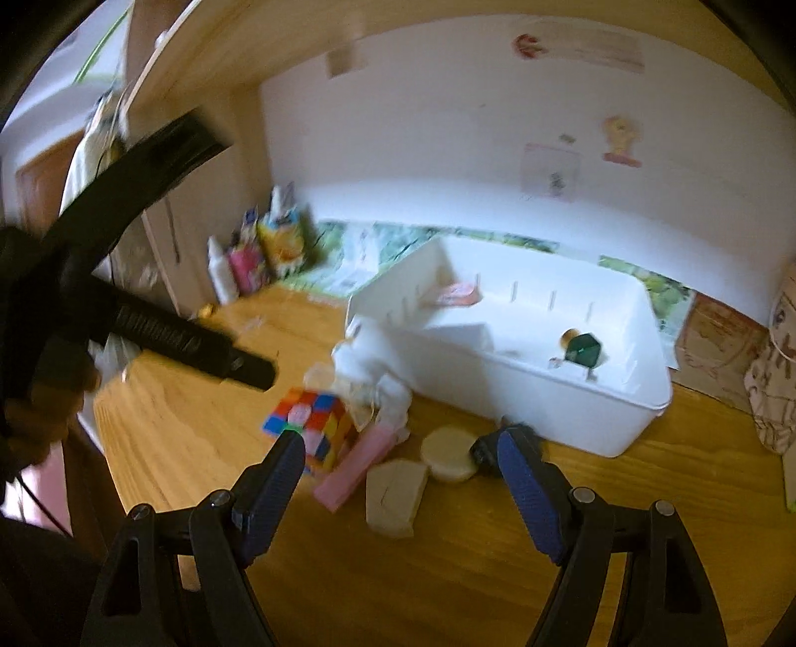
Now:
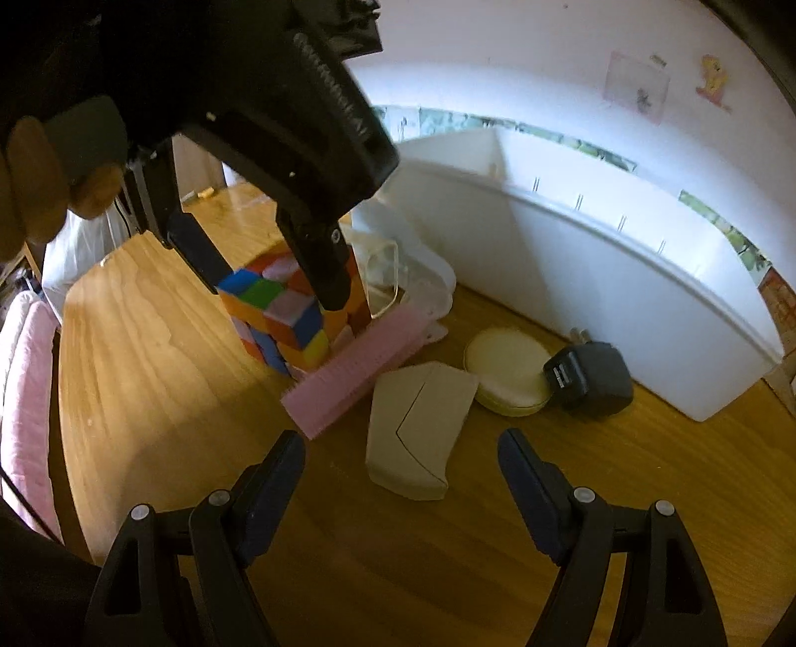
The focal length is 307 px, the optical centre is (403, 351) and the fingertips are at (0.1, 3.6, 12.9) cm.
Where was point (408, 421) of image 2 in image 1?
[388, 494]
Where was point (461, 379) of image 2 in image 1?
[417, 467]
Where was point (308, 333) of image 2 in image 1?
[323, 452]
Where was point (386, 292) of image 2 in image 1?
[366, 409]
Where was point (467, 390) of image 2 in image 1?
[421, 473]
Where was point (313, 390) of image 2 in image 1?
[330, 484]
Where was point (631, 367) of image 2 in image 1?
[544, 433]
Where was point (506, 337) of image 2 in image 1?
[446, 432]
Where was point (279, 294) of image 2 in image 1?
[304, 435]
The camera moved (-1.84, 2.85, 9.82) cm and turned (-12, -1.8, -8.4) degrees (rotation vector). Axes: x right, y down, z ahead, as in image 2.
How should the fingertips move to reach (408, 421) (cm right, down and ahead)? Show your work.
In image 1: (388, 494)
Lens distortion: too large to triangulate
Depth by eye ≈ 12.0 cm
Right of the camera = (x - centre x) · depth / focal length = (408 - 403) · 12.0 / 307 = 0.2 cm
Down from the camera = (y - centre y) · depth / focal length = (421 - 351) · 12.0 / 307 = 2.7 cm
Offset = (right, down, depth) - fingertips = (0.2, 2.7, 12.0) - (0.1, 3.6, 12.9) = (0.1, -0.9, -0.9) cm
If I closed now, would that point be between the fingertips? maybe
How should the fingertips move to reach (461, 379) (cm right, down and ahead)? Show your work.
In image 1: (417, 467)
Lens distortion: small
Corrected for the turn = (417, 467) rotated by (12, 1.8, 8.4) degrees = (414, 400)
Disparity in x = 414 - 461 = -47 px
Pixels from centre = 414 - 403 = 11 px
Depth = (focal length · move right - pixels from centre · move ahead) / disparity = (307 · (-1.84) - 11 · 9.82) / (-47) = (-564.88 - 108.02) / (-47) = -672.9 / (-47) = 14.3 cm
Right of the camera = (x - centre x) · depth / focal length = (461 - 403) · 14.3 / 307 = 2.7 cm
Down from the camera = (y - centre y) · depth / focal length = (379 - 351) · 14.3 / 307 = 1.3 cm
Offset = (right, down, depth) - fingertips = (2.7, 1.3, 14.3) - (0.1, 3.6, 12.9) = (2.6, -2.3, 1.4) cm
If I closed now, would that point be between the fingertips? no
